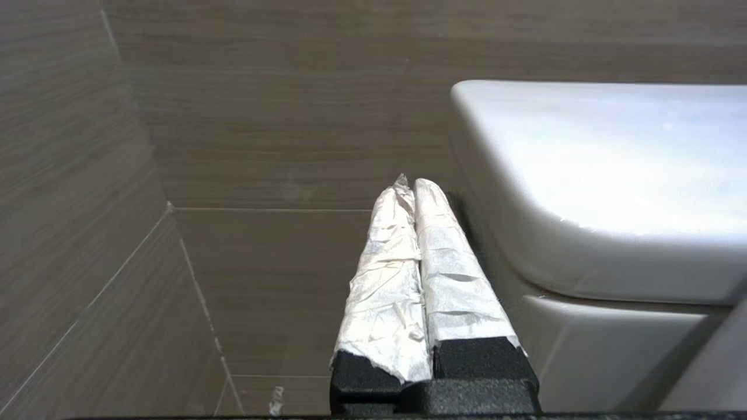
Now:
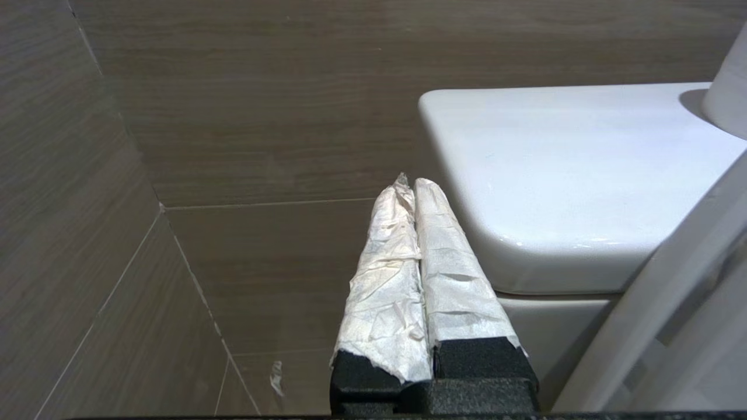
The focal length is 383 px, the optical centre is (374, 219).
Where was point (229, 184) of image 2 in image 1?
[241, 185]
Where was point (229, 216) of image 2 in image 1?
[239, 221]
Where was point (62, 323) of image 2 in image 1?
[37, 315]
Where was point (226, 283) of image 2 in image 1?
[231, 294]
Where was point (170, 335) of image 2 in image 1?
[165, 345]
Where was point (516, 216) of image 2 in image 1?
[579, 197]
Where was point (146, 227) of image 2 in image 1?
[150, 224]
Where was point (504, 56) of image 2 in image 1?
[543, 59]
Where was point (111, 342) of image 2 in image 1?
[94, 344]
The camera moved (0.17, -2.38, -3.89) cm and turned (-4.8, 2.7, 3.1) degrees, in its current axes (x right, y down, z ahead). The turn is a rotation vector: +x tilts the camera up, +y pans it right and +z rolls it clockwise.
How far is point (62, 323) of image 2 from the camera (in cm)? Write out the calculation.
Same point in image 1: (37, 315)
Lens distortion: small
Without the rotation = (37, 315) rotated by (4.8, -2.7, -3.1) degrees = (16, 304)
Shift in x = 16 − 62 = -46 px
Pixels from centre = 16 − 374 = -358 px
Depth = (focal length × move right − pixels from centre × move ahead) ÷ shift = (383 × 0.17 − (-358) × (-3.89)) ÷ (-46) = (65.11 − 1392.62) ÷ (-46) = -1327.51 ÷ (-46) = 28.9 cm
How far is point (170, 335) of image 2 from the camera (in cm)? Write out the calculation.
Same point in image 1: (165, 345)
Lens distortion: small
Without the rotation = (165, 345) rotated by (4.8, -2.7, -3.1) degrees = (153, 325)
Shift in x = 153 − 170 = -17 px
Pixels from centre = 153 − 374 = -221 px
Depth = (focal length × move right − pixels from centre × move ahead) ÷ shift = (383 × 0.17 − (-221) × (-3.89)) ÷ (-17) = (65.11 − 859.69) ÷ (-17) = -794.58 ÷ (-17) = 46.7 cm
